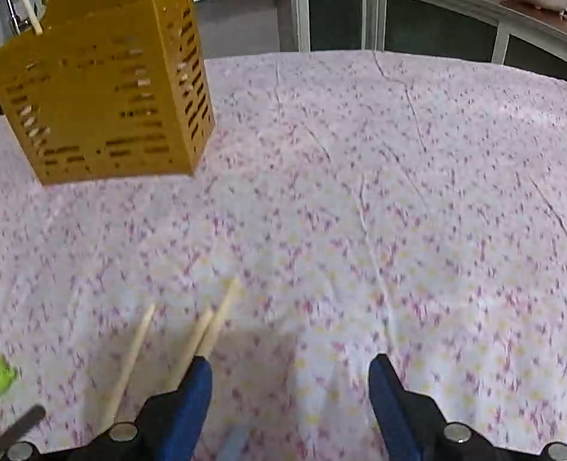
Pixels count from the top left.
What depth does the camera see the surface at column 335, row 38 at? (Unit: meters) Roughly is fine.
1.19 metres

Where along the depth axis is the surface at column 49, row 95, counting from the camera? (Unit: meters) Roughly is fine.
0.21 metres

Quick one: depth of the surface at column 248, row 218? (Unit: meters) Roughly is fine.
0.22 metres

Estimate depth: the surface at column 49, row 366. (Unit: meters) Roughly is fine.
0.16 metres

What is the direct line distance between the surface at column 49, row 95 and the surface at column 335, row 38? (Unit: meters) Roughly is fine.
1.19 metres

